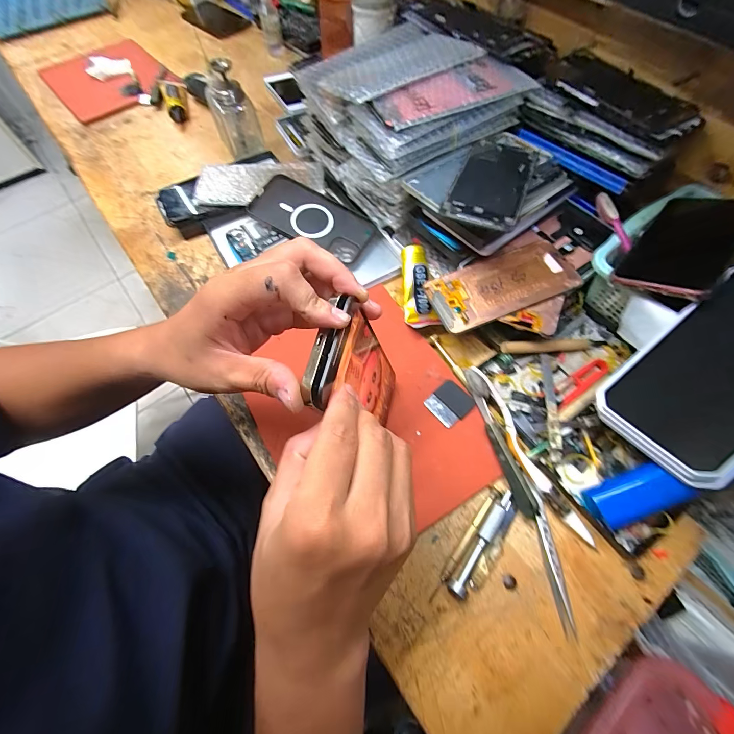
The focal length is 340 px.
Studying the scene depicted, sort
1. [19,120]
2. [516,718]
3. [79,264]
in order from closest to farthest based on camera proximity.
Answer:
[516,718] < [79,264] < [19,120]

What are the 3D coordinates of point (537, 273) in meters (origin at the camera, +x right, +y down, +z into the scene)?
(0.184, -0.100, 0.363)

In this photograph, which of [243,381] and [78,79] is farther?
[78,79]

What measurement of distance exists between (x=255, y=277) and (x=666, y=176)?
47.8cm

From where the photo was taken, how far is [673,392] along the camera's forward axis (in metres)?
0.39

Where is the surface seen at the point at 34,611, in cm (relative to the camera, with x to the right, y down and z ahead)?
(-20.0, 14.8, 20.3)

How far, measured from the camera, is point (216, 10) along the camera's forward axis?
2.504 ft

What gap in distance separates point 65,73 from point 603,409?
1021mm

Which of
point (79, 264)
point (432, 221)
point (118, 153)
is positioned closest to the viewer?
point (432, 221)

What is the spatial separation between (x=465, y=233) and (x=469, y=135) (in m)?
0.13

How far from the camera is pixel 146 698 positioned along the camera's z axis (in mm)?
231

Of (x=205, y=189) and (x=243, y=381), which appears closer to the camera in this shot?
(x=243, y=381)

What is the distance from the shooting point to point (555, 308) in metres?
0.35

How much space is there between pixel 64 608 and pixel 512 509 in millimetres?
344

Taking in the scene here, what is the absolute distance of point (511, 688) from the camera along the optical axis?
251 millimetres

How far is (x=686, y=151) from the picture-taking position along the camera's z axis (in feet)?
1.19

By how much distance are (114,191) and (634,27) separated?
2.230ft

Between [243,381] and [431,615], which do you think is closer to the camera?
[243,381]

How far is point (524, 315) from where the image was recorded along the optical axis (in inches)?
13.56

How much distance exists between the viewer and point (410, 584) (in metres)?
0.28

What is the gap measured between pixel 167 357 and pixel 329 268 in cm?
11.8

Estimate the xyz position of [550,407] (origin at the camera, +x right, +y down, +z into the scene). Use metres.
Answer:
(0.180, 0.039, 0.331)

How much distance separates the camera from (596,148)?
36.4cm
